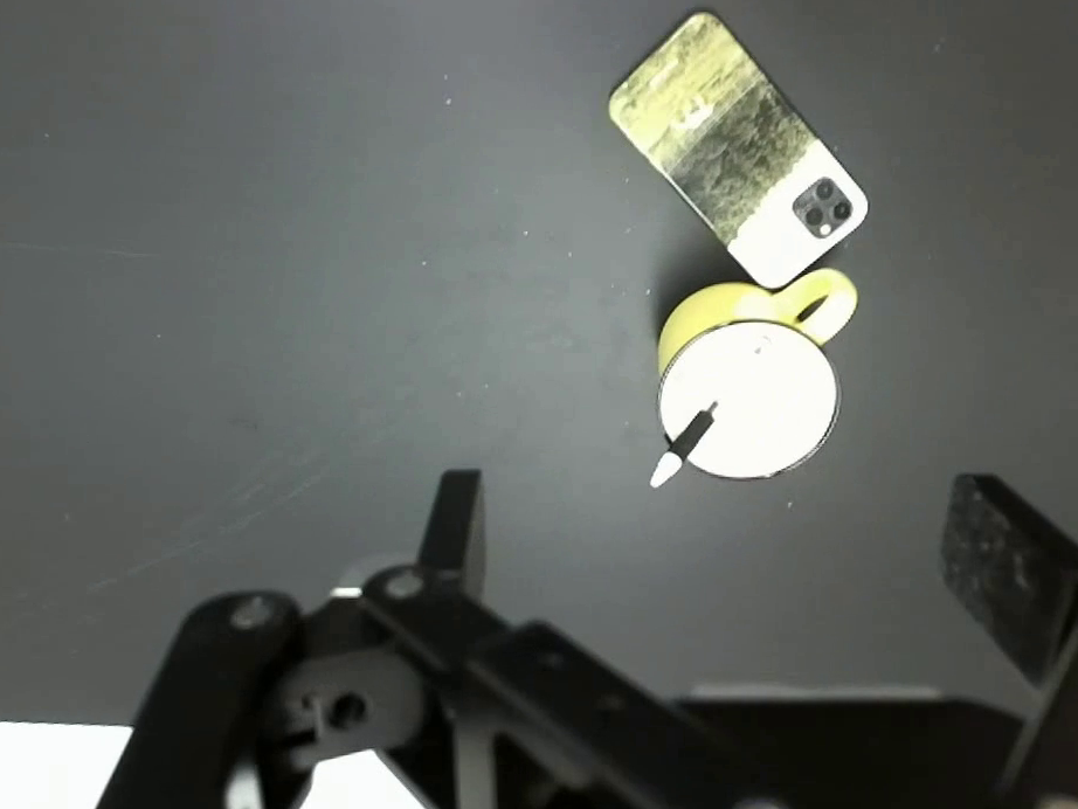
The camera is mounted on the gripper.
Operator: How about the phone, does it exceed 5 centimeters across?
Robot: Yes.
Operator: how long is the thing, the phone
Tell me briefly.
Robot: Best guess, 14.9 centimeters.
Operator: Let me know the depth of the phone. Tell me briefly.
Robot: That's 46.9 centimeters.
